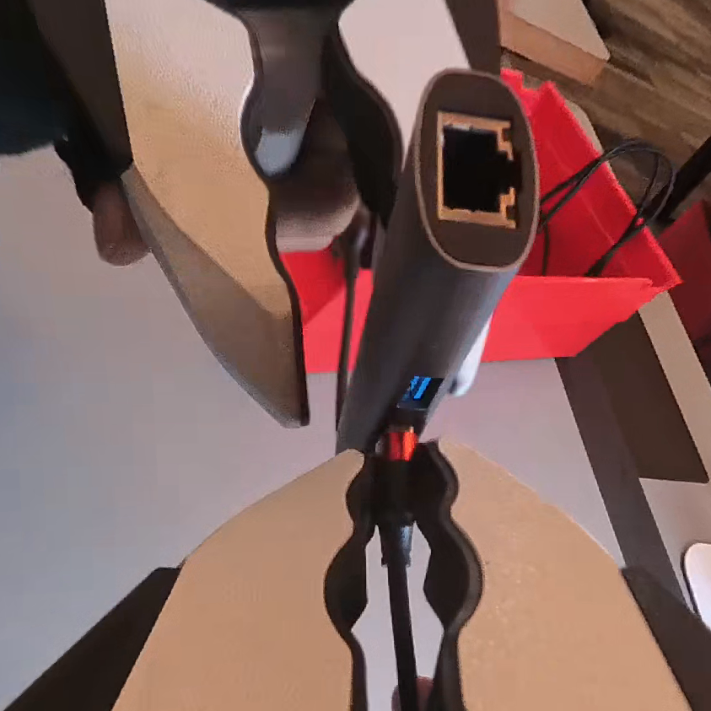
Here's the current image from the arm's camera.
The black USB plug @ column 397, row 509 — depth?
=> approx. 120 millimetres
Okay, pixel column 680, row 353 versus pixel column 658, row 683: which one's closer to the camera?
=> pixel column 658, row 683
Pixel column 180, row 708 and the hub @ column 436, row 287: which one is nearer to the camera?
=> pixel column 180, row 708
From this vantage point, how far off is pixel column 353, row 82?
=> approx. 158 millimetres
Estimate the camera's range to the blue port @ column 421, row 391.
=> approx. 114 millimetres
